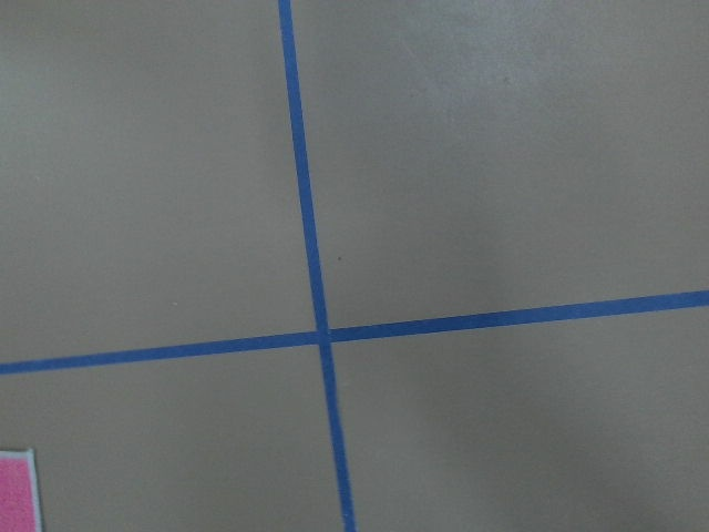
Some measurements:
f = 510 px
Pixel [112, 362] is how far from the camera?
A. 42.5 centimeters
B. 20.0 centimeters
A.
Next: pixel [536, 409] or pixel [29, 317], which is closer to the camera?
A. pixel [29, 317]
B. pixel [536, 409]
B.
I need the actual distance from pixel [602, 126] to pixel [541, 170], not the on-screen one.
A. 7.8 centimeters
B. 4.4 centimeters
B.
Pixel [349, 288] vs pixel [602, 126], which is nearer the lens?
A. pixel [349, 288]
B. pixel [602, 126]
B.
Checking: how far is pixel [541, 170] from my camera right now?
A. 33.0 centimeters
B. 17.0 centimeters
C. 8.8 centimeters
D. 4.5 centimeters
A.
Guess how far pixel [442, 370] is from the lens.
A. 34.9 centimeters
B. 50.0 centimeters
C. 71.5 centimeters
A.
